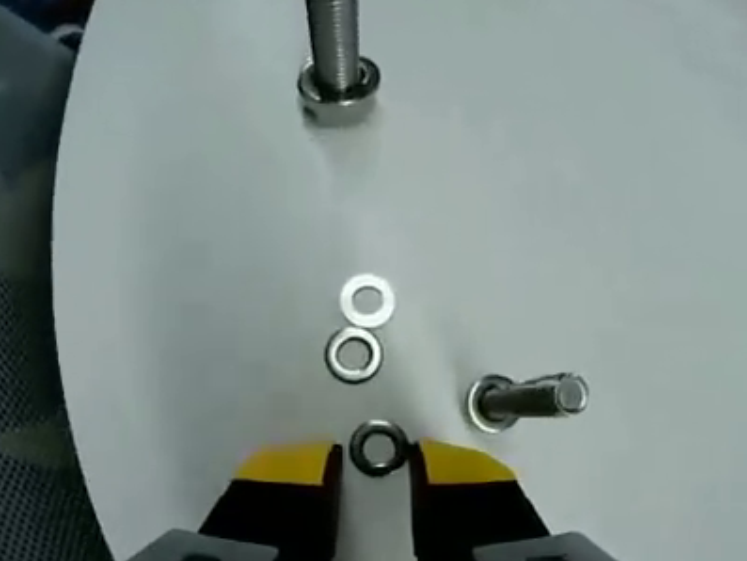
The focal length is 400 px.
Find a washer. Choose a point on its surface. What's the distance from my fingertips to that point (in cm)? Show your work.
Where the fingertips would meet: at (391, 430), depth: about 12.8 cm
Washer: at (364, 281), depth: about 14.3 cm
Forward = object depth - fingertip depth = 14.3 - 12.8 = 1.5 cm
Right of the fingertips: about -0.9 cm
Down from the fingertips: about -5.1 cm
Distance = sqrt(forward^2 + right^2 + down^2) = sqrt(1.5^2 + (-0.9)^2 + (-5.1)^2) = 5.4 cm
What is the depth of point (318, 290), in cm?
14.3
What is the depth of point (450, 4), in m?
0.21
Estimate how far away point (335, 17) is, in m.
0.12
